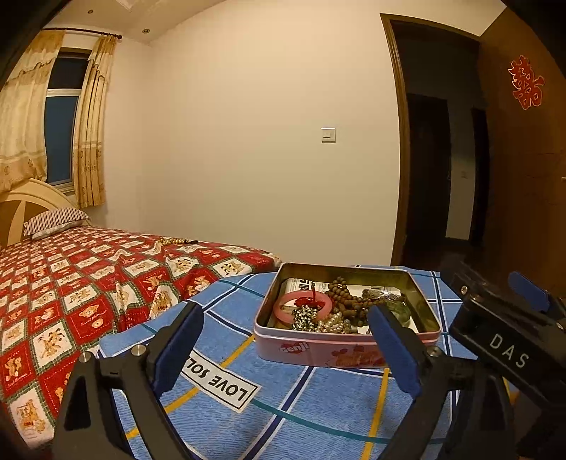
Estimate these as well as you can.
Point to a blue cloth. (318, 407)
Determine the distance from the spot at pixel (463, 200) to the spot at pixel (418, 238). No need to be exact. About 0.9 metres, straight-line.
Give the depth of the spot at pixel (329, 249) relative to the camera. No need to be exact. I'd say 1.4 metres.
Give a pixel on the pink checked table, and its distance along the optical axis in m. I can't tell, because I don't see any pink checked table.
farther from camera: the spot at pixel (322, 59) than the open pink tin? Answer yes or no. Yes.
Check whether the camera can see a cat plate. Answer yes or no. No.
